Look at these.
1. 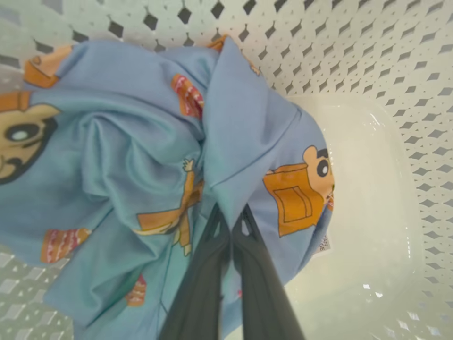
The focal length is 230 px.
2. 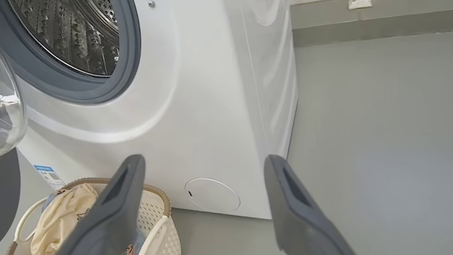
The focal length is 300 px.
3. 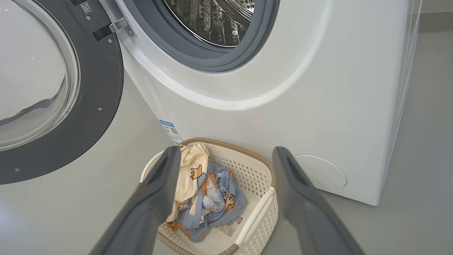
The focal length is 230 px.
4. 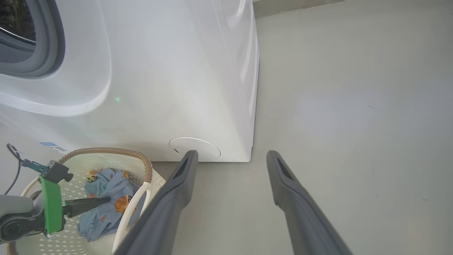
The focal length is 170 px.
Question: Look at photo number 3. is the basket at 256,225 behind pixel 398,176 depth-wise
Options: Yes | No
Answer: No

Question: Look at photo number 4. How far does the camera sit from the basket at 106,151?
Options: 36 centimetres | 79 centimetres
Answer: 36 centimetres

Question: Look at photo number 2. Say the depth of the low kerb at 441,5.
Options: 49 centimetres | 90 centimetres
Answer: 90 centimetres

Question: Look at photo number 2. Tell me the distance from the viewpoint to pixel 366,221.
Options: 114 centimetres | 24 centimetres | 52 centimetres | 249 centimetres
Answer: 52 centimetres

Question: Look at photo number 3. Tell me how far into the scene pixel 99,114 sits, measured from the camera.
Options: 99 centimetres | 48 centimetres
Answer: 48 centimetres

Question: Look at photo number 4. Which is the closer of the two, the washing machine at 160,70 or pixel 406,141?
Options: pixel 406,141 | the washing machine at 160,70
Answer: the washing machine at 160,70

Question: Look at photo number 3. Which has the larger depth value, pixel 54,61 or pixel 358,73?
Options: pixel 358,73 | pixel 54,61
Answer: pixel 54,61

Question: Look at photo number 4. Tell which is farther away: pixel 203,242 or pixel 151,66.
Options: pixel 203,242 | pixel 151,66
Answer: pixel 203,242

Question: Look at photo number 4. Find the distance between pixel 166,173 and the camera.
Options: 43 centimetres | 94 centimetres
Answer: 43 centimetres

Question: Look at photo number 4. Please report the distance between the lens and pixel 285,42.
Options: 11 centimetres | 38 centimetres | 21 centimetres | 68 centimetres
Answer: 68 centimetres

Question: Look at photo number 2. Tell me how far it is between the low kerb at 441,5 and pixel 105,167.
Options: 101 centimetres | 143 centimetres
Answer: 101 centimetres

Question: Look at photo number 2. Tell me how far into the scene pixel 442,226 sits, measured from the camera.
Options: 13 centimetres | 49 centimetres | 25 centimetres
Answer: 49 centimetres

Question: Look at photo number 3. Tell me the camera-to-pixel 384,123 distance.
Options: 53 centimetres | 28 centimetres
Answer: 28 centimetres

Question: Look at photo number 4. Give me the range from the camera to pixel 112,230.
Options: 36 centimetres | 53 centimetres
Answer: 36 centimetres

